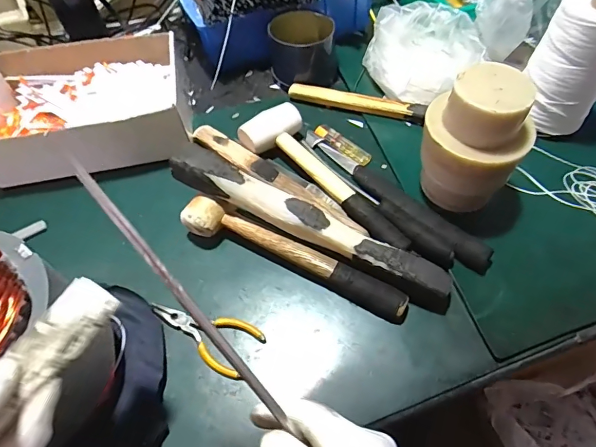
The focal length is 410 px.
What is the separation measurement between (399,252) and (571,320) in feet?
0.642

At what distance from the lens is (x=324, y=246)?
42.5cm

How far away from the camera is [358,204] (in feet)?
1.547

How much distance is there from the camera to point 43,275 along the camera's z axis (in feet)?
1.007

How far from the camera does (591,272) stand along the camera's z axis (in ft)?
1.432

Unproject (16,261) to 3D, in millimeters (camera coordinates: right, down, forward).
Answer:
(-199, 27, 310)

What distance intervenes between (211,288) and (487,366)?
11.75 inches

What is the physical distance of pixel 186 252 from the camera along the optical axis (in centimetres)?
48.1

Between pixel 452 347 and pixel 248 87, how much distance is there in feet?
1.580

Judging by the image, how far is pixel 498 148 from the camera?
392 millimetres

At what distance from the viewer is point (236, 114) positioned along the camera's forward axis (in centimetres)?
60.8

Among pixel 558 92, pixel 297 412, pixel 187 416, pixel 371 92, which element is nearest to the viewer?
pixel 297 412

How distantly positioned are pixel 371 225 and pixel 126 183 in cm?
31.8

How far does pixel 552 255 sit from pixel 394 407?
0.261 meters

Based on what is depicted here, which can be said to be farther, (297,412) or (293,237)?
(293,237)

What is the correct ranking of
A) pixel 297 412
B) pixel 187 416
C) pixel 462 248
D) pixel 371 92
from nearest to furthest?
1. pixel 297 412
2. pixel 187 416
3. pixel 462 248
4. pixel 371 92

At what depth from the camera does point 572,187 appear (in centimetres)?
48.8

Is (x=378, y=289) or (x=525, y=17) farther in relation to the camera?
(x=525, y=17)

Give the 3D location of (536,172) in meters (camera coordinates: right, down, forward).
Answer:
(0.313, -0.066, 0.507)

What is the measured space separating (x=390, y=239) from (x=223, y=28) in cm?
39.2

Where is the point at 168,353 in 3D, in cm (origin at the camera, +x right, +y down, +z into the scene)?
(-12.6, 12.7, 41.3)

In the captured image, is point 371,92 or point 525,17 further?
point 371,92

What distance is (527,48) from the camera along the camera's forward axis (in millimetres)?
563
